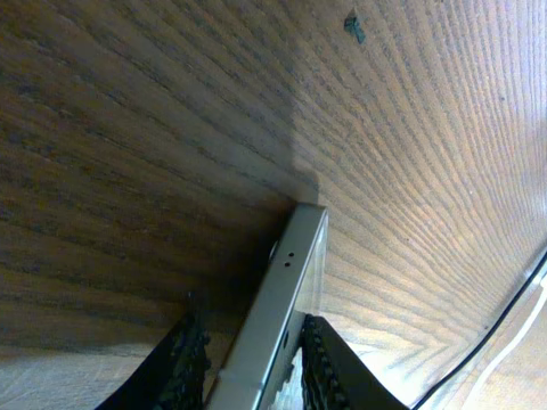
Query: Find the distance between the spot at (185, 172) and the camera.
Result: That's 7.3 centimeters.
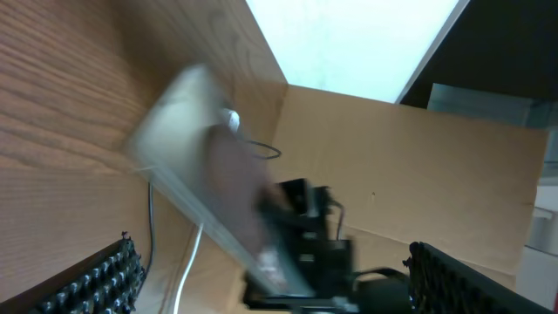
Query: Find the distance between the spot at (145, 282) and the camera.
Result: That's 45.2 centimeters.
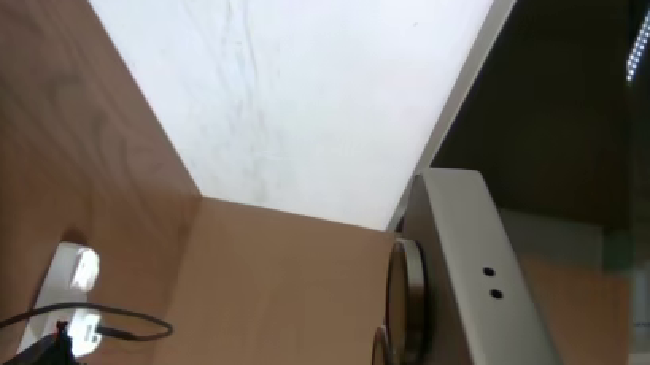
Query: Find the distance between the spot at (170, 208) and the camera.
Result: That's 82.4 centimeters.
